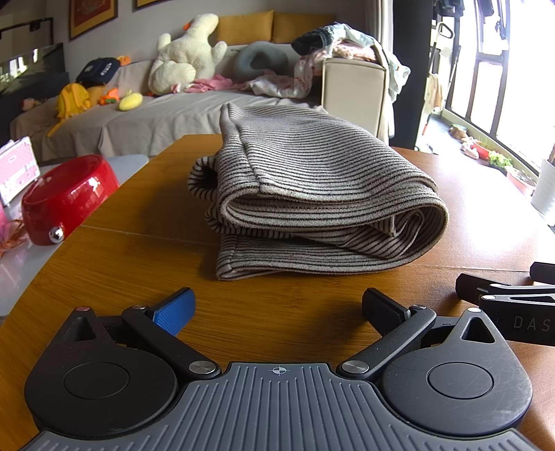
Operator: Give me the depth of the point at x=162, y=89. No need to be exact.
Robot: 1.35 metres
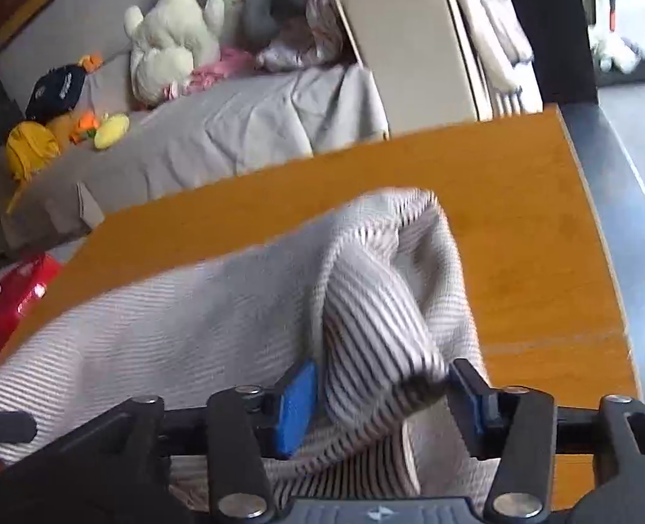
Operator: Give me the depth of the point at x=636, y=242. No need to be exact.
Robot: 0.86 metres
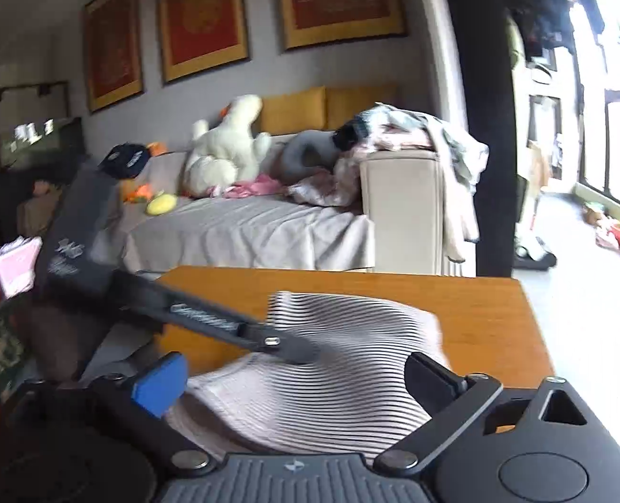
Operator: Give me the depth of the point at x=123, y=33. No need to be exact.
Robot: 1.79 metres
